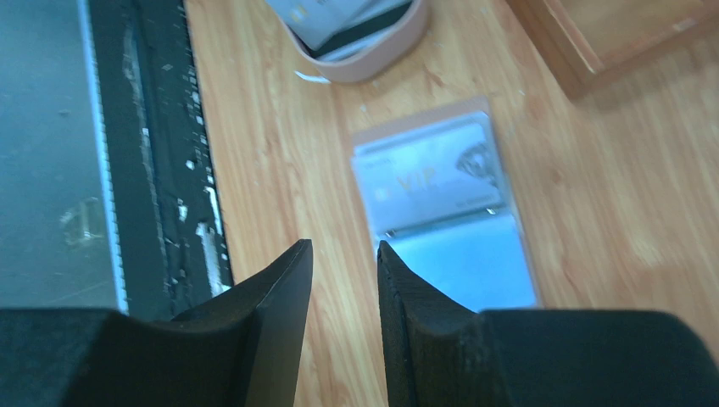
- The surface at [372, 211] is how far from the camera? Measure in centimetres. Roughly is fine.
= 26
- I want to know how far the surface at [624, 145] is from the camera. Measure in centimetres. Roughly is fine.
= 23
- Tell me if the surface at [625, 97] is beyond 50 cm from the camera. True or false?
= false
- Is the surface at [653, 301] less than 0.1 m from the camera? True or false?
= false
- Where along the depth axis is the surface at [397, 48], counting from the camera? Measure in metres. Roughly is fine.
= 0.26
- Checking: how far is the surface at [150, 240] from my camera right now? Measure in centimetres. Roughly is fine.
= 34
